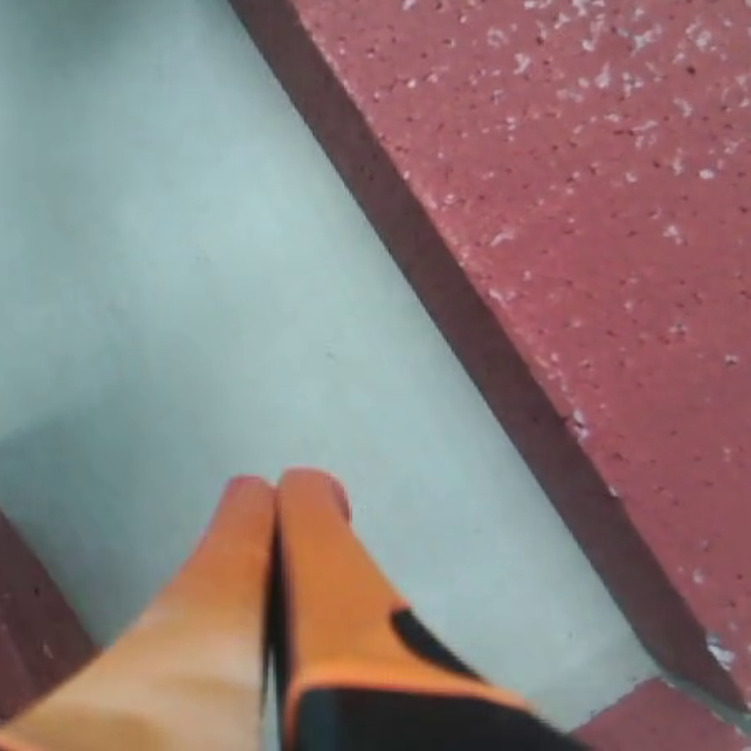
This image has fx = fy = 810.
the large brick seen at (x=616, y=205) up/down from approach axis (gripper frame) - up by 3.3 cm
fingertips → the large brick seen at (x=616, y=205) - 10.7 cm
